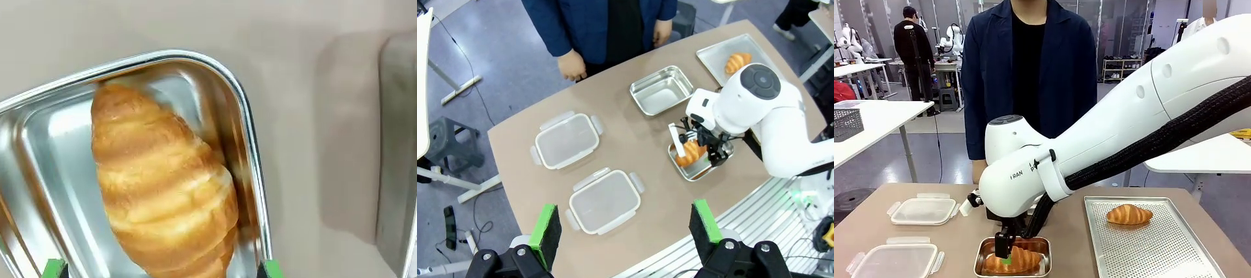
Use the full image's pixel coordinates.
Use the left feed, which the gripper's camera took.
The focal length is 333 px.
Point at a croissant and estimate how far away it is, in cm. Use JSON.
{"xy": [162, 195], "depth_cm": 15.3}
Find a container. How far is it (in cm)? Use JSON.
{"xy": [6, 168], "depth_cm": 16.1}
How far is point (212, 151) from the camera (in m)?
0.169
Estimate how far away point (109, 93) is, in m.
0.154
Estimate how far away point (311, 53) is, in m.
0.171
